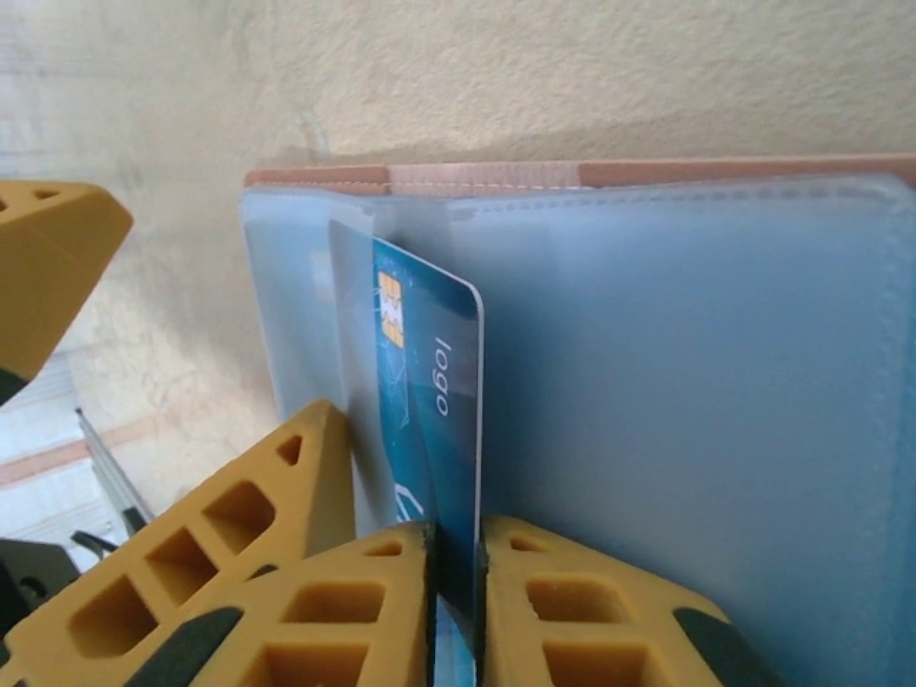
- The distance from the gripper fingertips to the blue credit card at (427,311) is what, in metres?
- I estimate 0.041 metres.
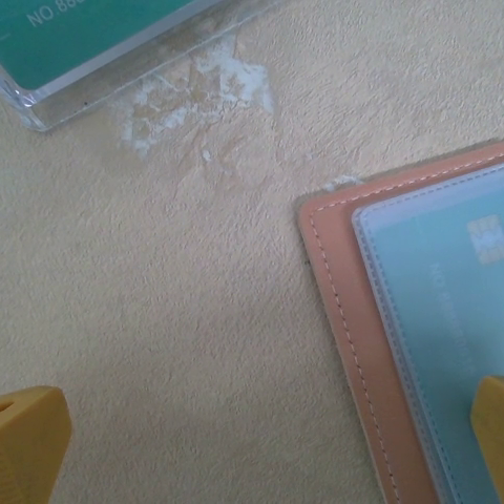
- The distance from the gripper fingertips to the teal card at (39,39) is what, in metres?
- I estimate 0.099 metres.
